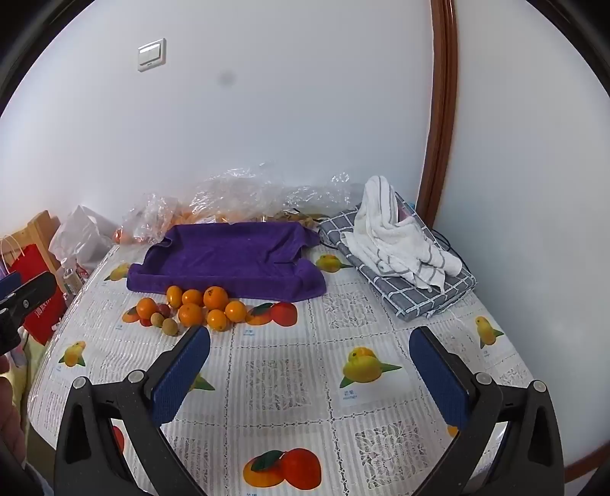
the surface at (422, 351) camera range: 91 mm
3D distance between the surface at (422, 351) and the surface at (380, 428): 198 mm
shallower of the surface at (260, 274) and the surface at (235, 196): The surface at (260, 274)
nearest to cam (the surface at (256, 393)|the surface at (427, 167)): The surface at (256, 393)
